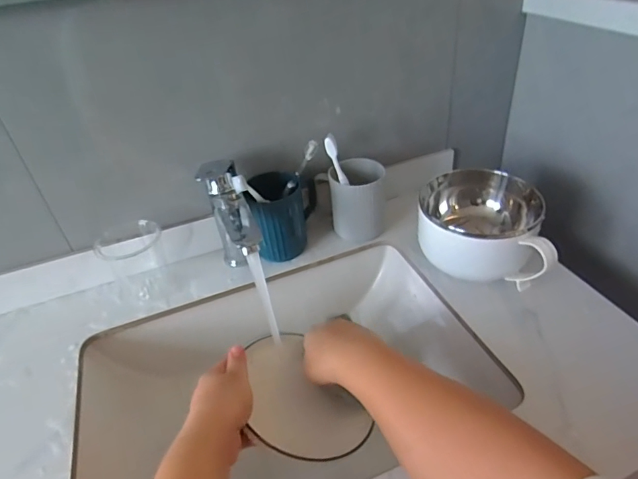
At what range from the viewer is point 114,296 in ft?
2.021

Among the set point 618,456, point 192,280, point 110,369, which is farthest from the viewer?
point 192,280

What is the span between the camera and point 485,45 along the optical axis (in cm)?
66.9

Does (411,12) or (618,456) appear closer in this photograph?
(618,456)

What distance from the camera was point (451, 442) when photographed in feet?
1.144

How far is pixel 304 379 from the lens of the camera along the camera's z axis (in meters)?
0.535

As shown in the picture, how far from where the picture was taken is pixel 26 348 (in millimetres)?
559

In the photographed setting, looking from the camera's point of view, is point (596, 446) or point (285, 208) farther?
point (285, 208)

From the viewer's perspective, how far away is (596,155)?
0.600m

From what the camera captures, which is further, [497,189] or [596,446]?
[497,189]

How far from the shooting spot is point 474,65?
681 mm

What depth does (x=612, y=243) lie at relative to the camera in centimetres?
62.9

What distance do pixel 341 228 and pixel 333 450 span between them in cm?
30.5

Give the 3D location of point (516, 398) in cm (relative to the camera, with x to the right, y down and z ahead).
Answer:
(20.9, 16.8, 45.6)

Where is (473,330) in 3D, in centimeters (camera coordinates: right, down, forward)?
(18.5, 10.9, 51.7)

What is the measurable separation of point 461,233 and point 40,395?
516 millimetres

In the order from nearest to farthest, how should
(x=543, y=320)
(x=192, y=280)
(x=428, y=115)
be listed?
(x=543, y=320), (x=192, y=280), (x=428, y=115)

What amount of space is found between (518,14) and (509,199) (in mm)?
311

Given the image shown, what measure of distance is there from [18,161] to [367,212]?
1.438ft

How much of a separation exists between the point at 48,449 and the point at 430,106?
2.195 feet

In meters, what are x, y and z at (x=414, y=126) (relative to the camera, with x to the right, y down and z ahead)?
(0.159, -0.188, 0.714)

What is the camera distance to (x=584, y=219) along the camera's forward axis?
65.7cm

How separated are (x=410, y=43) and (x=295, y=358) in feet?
1.580
